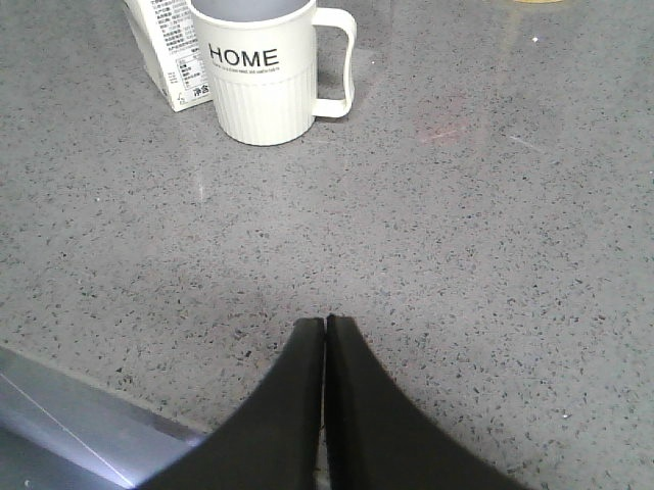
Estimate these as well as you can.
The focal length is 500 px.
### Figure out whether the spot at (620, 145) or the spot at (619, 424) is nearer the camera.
spot at (619, 424)

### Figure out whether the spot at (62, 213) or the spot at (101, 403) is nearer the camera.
spot at (101, 403)

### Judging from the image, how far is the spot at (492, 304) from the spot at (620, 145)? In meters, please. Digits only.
0.181

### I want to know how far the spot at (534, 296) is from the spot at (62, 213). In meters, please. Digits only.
0.297

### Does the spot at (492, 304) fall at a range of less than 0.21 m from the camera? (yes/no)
no

